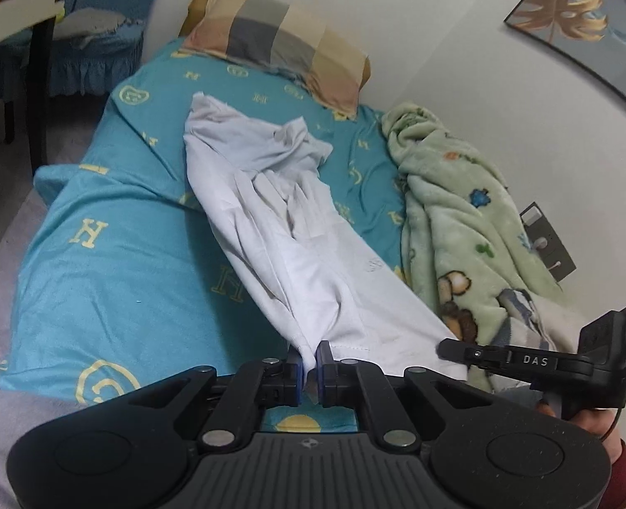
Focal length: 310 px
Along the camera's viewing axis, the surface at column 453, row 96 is 44.9 inches out.
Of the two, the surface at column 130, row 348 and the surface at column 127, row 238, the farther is the surface at column 127, row 238.
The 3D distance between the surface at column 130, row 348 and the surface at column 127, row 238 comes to 5.8 inches.
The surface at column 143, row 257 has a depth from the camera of 13.4 inches.
